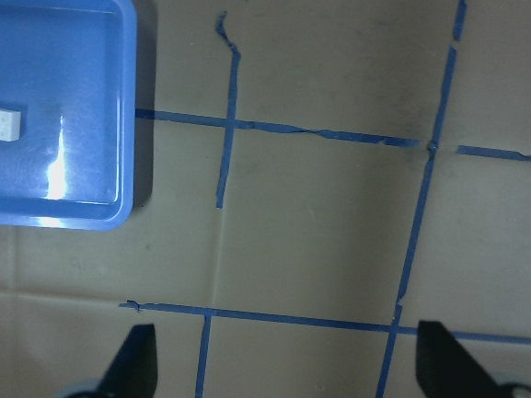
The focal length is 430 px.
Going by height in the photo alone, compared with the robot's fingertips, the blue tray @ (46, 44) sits higher.
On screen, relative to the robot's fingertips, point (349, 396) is lower.
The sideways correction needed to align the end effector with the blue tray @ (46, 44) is 9in left.
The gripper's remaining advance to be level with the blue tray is 13in.
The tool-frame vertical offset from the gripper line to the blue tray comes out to 7in up.
